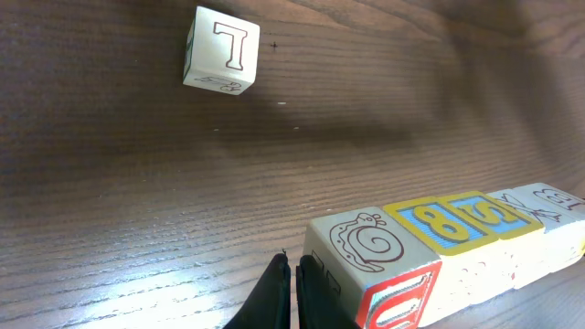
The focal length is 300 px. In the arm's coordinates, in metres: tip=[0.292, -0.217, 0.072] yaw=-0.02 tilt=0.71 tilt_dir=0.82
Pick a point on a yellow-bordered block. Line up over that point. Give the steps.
Yellow-bordered block: at (450, 231)
Where the gripper would land: (291, 270)
Error right in the picture ≈ 0.046 m
Error up in the picture ≈ 0.012 m
Picture right, in the arm's axes = (cos(yaw), sin(yaw)) = (cos(-0.02), sin(-0.02)) = (1.000, -0.020)
Picture up, in the arm's axes = (-sin(yaw), cos(yaw)) = (0.020, 1.000)
Move = error right × picture right + error up × picture up = 0.046 × (1.000, -0.020) + 0.012 × (0.020, 1.000) = (0.046, 0.011) m
Goal = tip + move = (0.292, -0.217) + (0.046, 0.011) = (0.338, -0.206) m
Distance to move = √(0.046² + 0.011²) = 0.047 m
Lined up before moving (within 0.02 m)? 0.047 ≥ 0.02, so no
